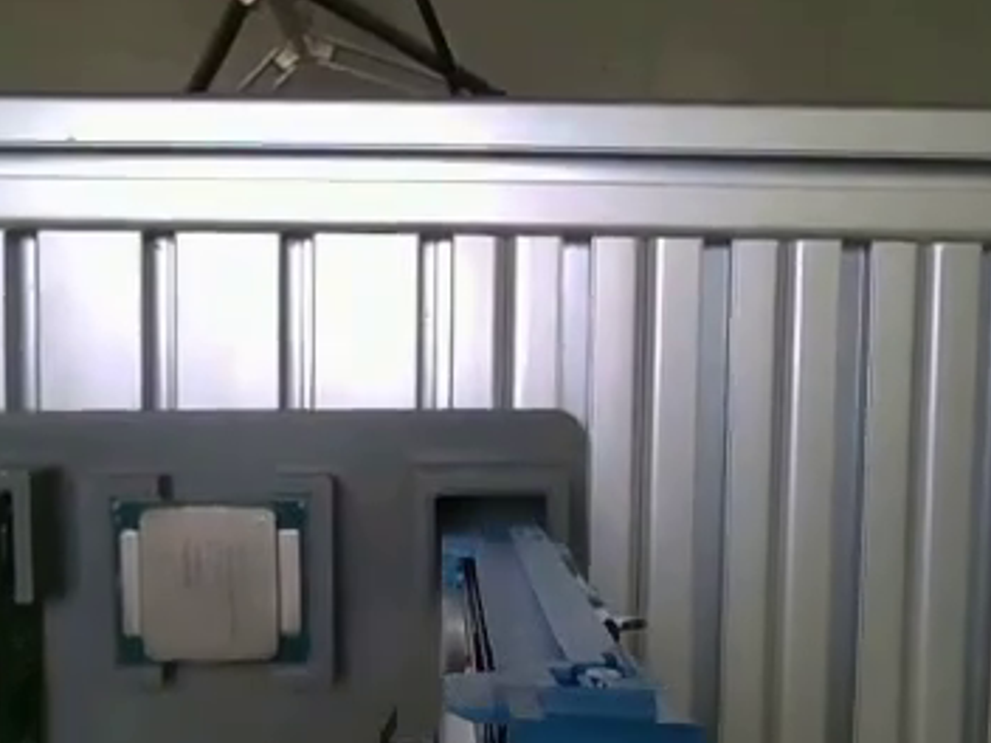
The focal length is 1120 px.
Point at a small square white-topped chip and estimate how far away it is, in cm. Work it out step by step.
Position in the image: (201, 583)
Opposite edges: (122, 585), (277, 585)
Size in pixels = 277 - 122 = 155 px
Physical size ≈ 4.2 cm
Depth = focal length · physical size / size in pixels = 1120 · 4.2 / 155 = 30.3 cm
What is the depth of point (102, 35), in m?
1.10
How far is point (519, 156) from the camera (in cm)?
31.8
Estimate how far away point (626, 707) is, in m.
0.12
